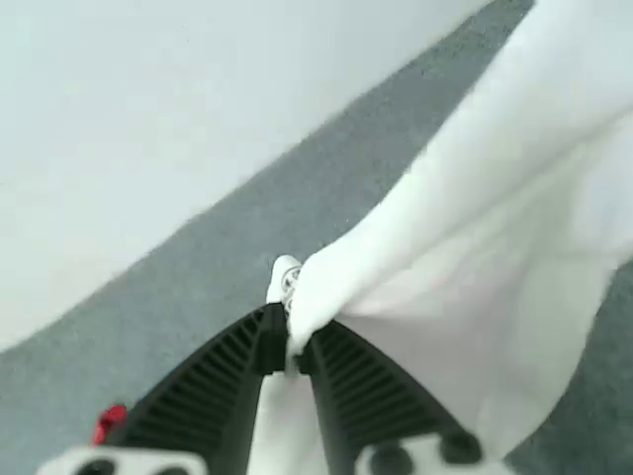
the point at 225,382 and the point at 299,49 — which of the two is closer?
the point at 225,382

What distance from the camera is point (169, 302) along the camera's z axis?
19.52 inches

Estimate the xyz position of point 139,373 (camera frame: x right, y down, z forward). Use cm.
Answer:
(-18.1, 14.0, 46.5)

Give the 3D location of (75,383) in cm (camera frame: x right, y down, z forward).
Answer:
(-26.4, 16.0, 49.6)

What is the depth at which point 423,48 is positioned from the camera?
52.2cm

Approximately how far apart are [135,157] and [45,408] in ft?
0.974

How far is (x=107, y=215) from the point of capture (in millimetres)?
491

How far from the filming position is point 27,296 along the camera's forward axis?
51.6cm

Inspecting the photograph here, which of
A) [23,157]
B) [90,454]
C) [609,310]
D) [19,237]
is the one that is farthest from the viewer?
[19,237]

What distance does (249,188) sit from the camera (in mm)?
533

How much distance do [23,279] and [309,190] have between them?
33.3 centimetres

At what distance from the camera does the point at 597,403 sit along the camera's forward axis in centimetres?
29.3

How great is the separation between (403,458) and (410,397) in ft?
0.063

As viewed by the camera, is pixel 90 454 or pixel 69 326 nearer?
pixel 90 454

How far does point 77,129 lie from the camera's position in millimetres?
417

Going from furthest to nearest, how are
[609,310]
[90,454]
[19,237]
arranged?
[19,237] → [609,310] → [90,454]

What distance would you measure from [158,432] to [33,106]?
0.402m

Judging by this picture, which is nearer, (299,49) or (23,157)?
(23,157)

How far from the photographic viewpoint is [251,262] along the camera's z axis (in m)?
0.475

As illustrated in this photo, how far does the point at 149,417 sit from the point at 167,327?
0.419 meters

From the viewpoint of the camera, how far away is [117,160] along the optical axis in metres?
0.455

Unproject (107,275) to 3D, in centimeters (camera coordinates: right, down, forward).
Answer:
(-25.3, 4.5, 54.6)

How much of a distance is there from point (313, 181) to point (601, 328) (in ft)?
0.984
